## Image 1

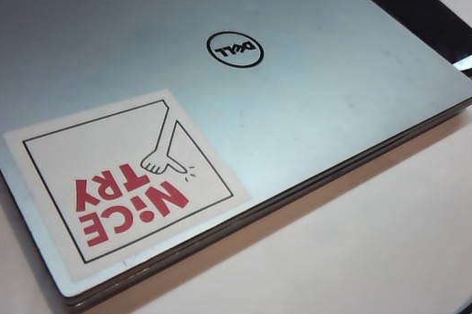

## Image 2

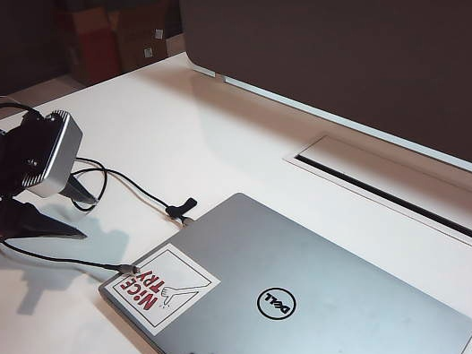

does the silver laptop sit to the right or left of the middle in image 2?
Right.
